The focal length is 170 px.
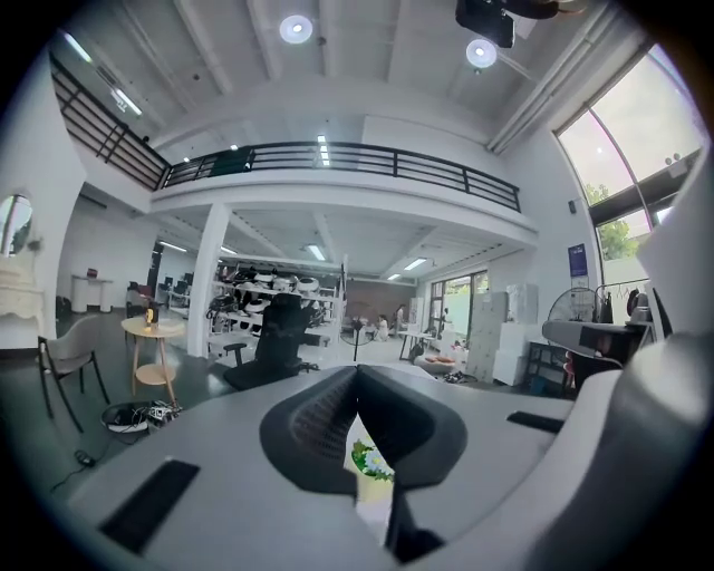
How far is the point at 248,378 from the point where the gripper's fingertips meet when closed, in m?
1.81

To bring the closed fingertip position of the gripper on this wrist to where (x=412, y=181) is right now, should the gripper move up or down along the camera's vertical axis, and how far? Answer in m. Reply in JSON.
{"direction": "up", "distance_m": 1.700}

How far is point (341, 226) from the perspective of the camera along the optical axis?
13.295 feet

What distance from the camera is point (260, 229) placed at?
4.44 m

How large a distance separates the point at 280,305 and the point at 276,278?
0.92 metres

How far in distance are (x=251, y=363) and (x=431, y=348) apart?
6998 mm

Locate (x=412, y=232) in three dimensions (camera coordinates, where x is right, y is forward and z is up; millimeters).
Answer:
(1370, 3861, 1154)

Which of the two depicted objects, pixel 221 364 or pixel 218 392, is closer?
pixel 218 392

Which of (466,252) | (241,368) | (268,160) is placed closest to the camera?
(241,368)

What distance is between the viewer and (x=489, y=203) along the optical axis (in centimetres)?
250.1

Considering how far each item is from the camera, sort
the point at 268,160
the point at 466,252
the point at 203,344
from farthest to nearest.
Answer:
the point at 466,252 > the point at 268,160 > the point at 203,344

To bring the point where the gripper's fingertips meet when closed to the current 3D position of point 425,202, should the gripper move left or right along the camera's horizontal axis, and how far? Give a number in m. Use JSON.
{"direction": "right", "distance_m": 1.157}

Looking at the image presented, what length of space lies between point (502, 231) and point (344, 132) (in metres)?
5.21

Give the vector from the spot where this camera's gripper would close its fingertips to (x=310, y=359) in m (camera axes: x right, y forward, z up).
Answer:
(-0.697, 2.337, -1.181)

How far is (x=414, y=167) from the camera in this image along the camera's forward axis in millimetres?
2912

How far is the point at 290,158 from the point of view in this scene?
2874 millimetres

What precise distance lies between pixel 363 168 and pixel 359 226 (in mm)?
1366

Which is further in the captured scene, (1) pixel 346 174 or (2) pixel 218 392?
(1) pixel 346 174

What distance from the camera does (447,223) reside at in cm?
258.8

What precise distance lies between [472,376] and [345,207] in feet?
15.97

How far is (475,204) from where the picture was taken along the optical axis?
2.48 meters

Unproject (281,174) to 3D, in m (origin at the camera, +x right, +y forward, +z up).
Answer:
(-1.226, 2.435, 1.778)

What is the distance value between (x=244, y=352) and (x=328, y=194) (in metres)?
3.31

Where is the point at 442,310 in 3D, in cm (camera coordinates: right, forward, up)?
(371.3, 667.8, -128.3)

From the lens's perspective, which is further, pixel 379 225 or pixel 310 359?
pixel 379 225

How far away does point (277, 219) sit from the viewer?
12.535 ft

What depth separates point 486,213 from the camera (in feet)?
8.36
